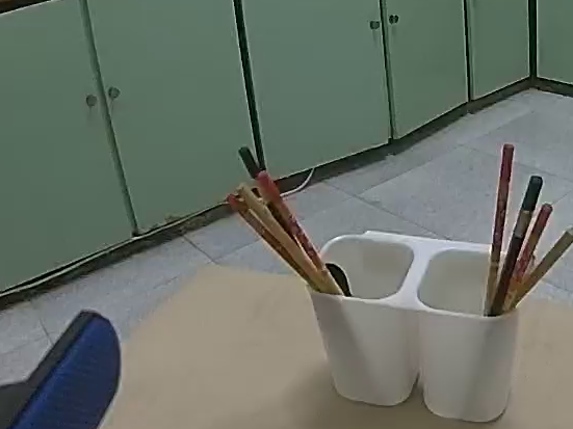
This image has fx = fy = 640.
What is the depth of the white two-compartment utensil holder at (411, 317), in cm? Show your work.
Real size ~ 14.3 cm
Opposite edges: (315, 312), (516, 338)
Size in pixels = sqrt((516 - 315)**2 + (338 - 312)**2) = 203 px
Depth = focal length * real size / size in pixels = 640 * 14.3 / 203 = 45.1 cm
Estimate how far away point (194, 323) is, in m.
0.59
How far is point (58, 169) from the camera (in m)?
1.48
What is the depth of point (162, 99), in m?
1.63
